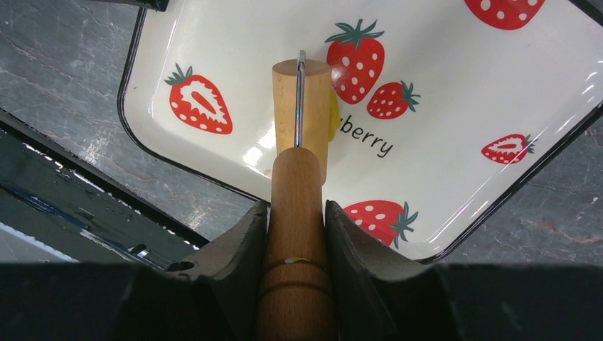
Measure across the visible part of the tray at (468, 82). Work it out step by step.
Real size ≈ 39.5 cm
Edges: (128, 131), (582, 131)
Size in pixels = 582 - 128 = 454 px
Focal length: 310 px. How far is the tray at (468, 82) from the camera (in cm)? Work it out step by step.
Distance = focal length * real size / size in pixels = 310 * 39.5 / 454 = 27.0 cm
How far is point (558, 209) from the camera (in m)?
0.321
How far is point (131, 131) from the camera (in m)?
0.268
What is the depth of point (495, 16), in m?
0.228
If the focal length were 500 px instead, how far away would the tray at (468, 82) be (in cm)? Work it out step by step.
Distance = focal length * real size / size in pixels = 500 * 39.5 / 454 = 43.5 cm
